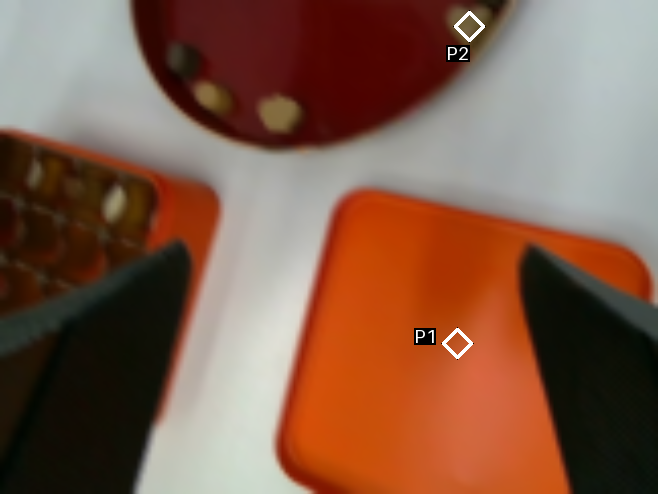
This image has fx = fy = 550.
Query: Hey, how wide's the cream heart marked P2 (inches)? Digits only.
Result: 1.0
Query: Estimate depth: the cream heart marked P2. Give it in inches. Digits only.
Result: 12.8
